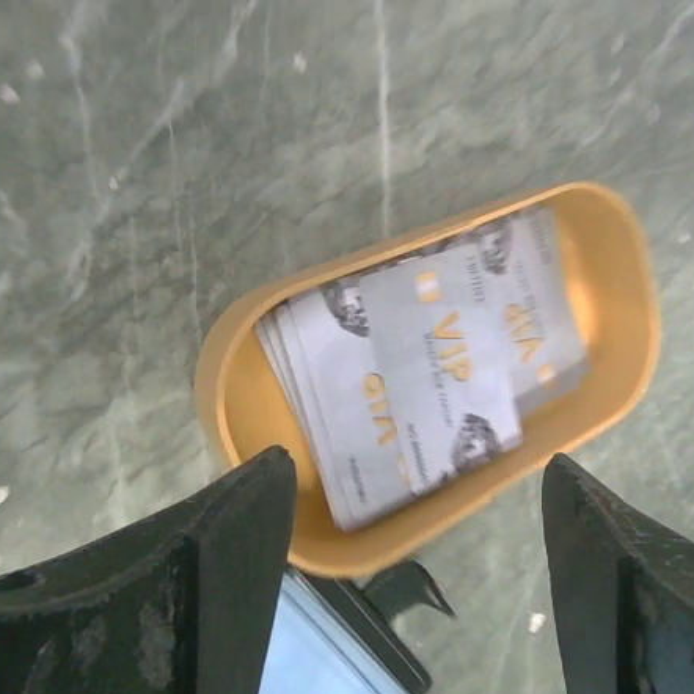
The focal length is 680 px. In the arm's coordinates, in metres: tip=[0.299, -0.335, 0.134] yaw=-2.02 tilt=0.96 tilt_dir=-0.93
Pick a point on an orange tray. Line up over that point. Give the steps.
Orange tray: pixel (245, 416)
Spot straight below the gripper: (264, 411)
Gap right in the image ~ -0.008 m
Gap up in the image ~ 0.000 m
Image right, in the arm's axes = (cos(yaw), sin(yaw)) = (cos(-2.02), sin(-2.02)) = (-0.434, -0.901)
Image up, in the arm's axes = (-sin(yaw), cos(yaw)) = (0.901, -0.434)
Move = gap right * image right + gap up * image up = -0.008 * (-0.434, -0.901) + 0.000 * (0.901, -0.434) = (0.003, 0.007) m
Goal = tip + move = (0.299, -0.335) + (0.003, 0.007) = (0.302, -0.328) m
Length of the move = sqrt(0.003**2 + 0.007**2) = 0.008 m
Lined up before the move (within 0.02 m)? 0.008 < 0.02, so yes
